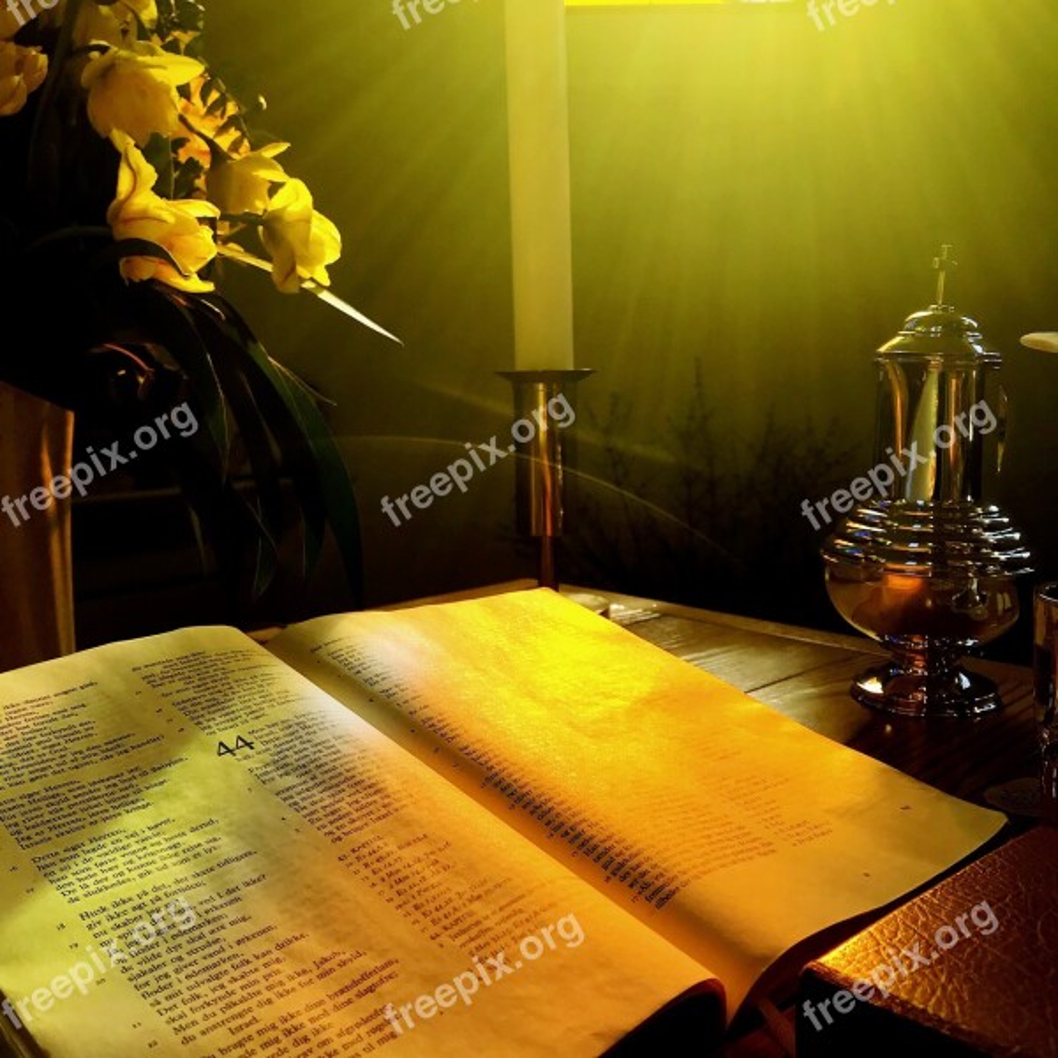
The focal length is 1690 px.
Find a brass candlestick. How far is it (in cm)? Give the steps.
Pixel: (543, 457)
Edges: (542, 586), (543, 371)
Size in the image = √((543 − 542)² + (586 − 371)²) = 215 px
Physical size ≈ 15.0 cm
Distance = focal length × physical size / size in the image = 1690 × 15.0 / 215 = 117.9 cm
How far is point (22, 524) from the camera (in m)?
0.988
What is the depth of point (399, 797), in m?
0.825
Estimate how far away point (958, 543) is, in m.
1.029
